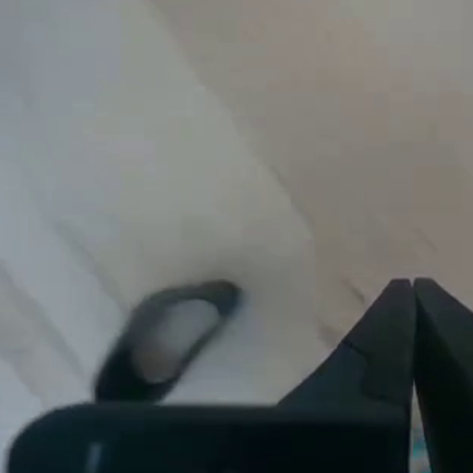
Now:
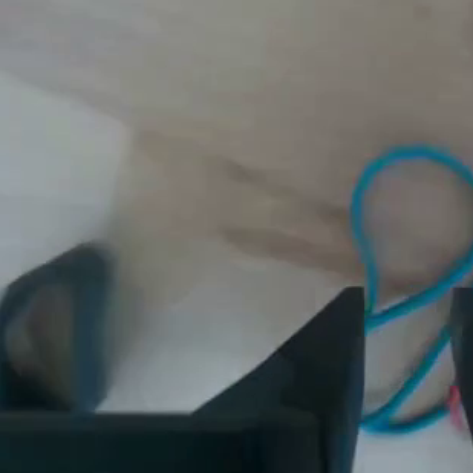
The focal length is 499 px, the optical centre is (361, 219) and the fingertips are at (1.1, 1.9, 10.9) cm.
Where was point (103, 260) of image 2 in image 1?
[237, 297]
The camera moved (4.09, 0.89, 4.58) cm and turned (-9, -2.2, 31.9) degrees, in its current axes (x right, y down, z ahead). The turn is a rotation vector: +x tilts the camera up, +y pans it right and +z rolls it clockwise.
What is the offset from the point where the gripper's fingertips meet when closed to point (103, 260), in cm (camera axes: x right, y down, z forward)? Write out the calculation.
Match in image 1: (237, 297)
Lens distortion: small
Corrected for the turn = (237, 297) rotated by (9, 2.2, -31.9) degrees = (296, 269)
Disparity in x = 296 - 103 = 193 px
Pixels from centre = 296 - 361 = -65 px
Depth = (focal length × move right - pixels from centre × move ahead) / disparity = (499 × 4.09 - (-65) × 4.58) / 193 = (2040.91 - (-297.7)) / 193 = 2338.61 / 193 = 12.1 cm
Right of the camera = (x - centre x) × depth / focal length = (103 - 361) × 12.1 / 499 = -6.3 cm
Down from the camera = (y - centre y) × depth / focal length = (260 - 219) × 12.1 / 499 = 1.0 cm
From the fingertips = (right, down, depth) - fingertips = (-6.3, 1.0, 12.1) - (1.1, 1.9, 10.9) = (-7.4, -0.9, 1.2) cm
Between the fingers? no
